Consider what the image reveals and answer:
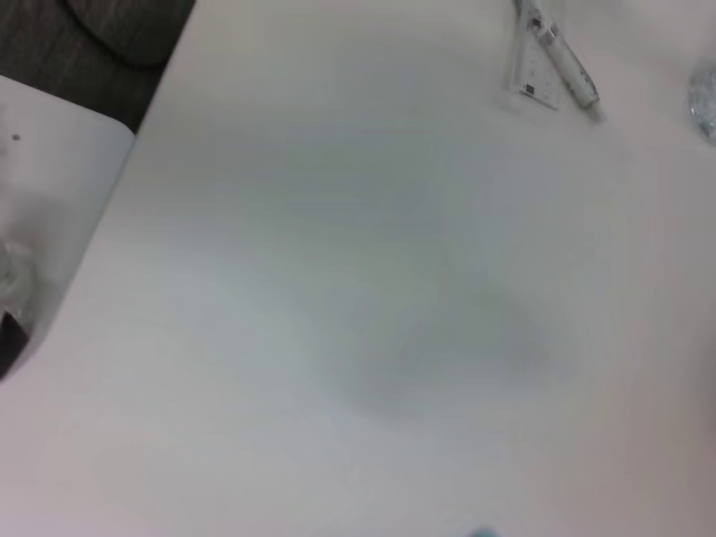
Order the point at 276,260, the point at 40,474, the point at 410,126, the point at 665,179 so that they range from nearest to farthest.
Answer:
the point at 40,474
the point at 276,260
the point at 410,126
the point at 665,179

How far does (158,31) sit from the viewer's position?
3.638ft

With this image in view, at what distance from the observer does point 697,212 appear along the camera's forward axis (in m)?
0.403

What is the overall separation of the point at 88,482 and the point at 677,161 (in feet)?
1.180

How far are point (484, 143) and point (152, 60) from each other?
86.7cm

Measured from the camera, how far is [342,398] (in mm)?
306

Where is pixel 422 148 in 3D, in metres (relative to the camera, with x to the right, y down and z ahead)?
(0.030, -0.064, 0.359)

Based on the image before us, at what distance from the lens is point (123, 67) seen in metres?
1.073

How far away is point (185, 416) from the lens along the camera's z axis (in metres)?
0.284

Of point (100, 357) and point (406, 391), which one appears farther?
point (406, 391)

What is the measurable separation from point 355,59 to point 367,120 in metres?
0.035

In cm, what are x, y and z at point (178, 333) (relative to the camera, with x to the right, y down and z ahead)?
(-8.1, 2.8, 29.3)

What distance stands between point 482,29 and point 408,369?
0.207 metres

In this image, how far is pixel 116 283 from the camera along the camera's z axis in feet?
0.957

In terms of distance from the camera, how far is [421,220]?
0.346 metres

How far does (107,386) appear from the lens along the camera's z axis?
279mm

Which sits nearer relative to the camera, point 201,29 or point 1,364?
point 1,364

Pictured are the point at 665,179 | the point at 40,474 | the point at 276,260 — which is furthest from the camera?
the point at 665,179

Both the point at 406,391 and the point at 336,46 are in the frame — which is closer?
the point at 406,391

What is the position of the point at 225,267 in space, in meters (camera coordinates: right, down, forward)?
(-0.064, -0.001, 0.307)

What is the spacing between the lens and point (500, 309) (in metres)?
0.344

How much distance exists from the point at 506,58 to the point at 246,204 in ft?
0.595

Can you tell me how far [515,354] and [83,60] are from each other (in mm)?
951
